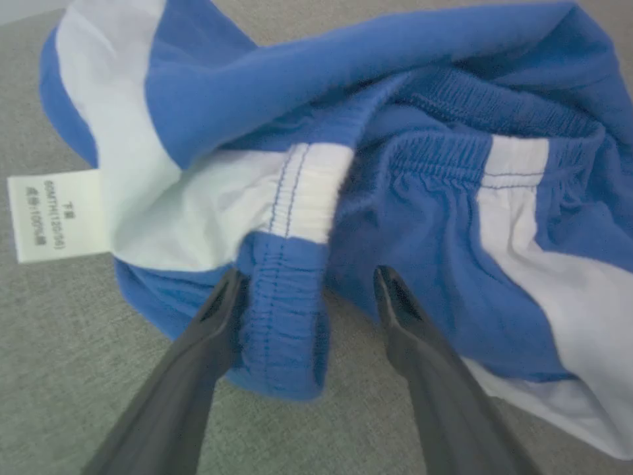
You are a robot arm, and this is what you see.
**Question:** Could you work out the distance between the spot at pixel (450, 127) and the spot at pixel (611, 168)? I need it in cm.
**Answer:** 8.0 centimeters

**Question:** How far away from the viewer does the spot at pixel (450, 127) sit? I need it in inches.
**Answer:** 4.8 inches

